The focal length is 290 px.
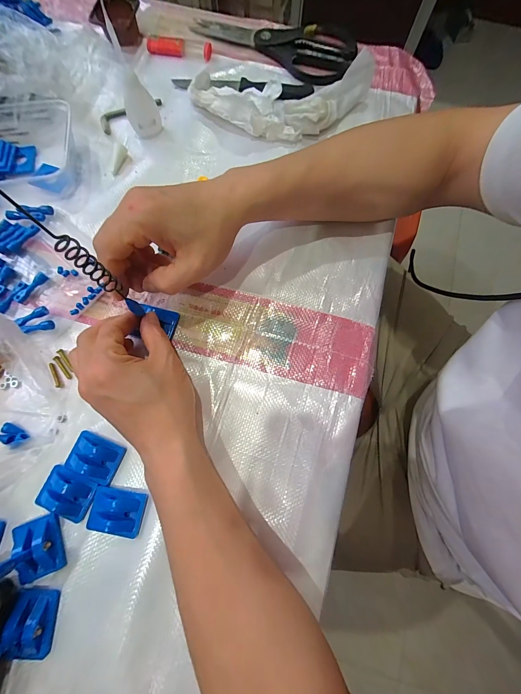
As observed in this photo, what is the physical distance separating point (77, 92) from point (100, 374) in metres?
0.37

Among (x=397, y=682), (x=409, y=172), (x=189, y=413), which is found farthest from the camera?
(x=397, y=682)

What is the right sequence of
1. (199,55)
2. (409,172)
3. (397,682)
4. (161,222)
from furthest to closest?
(397,682) → (199,55) → (409,172) → (161,222)

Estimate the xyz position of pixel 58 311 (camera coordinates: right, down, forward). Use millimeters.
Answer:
(-208, -37, 294)

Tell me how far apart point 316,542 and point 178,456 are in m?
0.14

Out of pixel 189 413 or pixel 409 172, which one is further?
pixel 409 172

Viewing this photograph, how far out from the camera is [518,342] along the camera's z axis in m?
0.27

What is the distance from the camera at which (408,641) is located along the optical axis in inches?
37.25

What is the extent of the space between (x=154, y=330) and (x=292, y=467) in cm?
17.5

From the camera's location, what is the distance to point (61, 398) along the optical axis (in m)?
0.27

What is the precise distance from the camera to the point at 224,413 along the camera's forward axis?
0.882 feet

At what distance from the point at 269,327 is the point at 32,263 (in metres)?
0.26

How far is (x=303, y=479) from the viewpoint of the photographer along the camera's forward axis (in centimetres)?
25.5

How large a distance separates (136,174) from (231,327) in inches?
8.53

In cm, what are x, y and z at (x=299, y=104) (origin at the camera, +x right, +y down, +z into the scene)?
(4.5, -28.2, 33.3)

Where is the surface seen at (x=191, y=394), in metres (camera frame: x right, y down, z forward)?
(-0.058, 0.040, 0.243)

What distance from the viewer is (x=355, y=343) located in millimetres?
287

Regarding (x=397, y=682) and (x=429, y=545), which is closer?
(x=429, y=545)

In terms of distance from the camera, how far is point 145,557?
23.9cm

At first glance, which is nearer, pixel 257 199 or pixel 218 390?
pixel 257 199

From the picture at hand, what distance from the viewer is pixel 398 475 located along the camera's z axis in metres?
0.41

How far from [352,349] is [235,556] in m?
0.20

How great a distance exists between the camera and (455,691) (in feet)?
2.84
